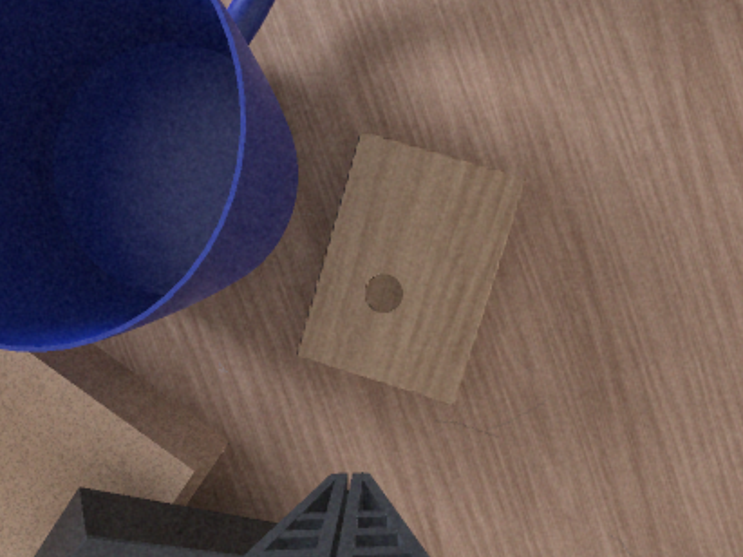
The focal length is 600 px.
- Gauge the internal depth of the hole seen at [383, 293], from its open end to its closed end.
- ~0.4 centimeters
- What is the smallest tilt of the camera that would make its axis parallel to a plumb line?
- ~7°
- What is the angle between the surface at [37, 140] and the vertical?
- ~8°
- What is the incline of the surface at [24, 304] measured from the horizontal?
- ~85°
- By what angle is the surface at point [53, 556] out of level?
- ~48°
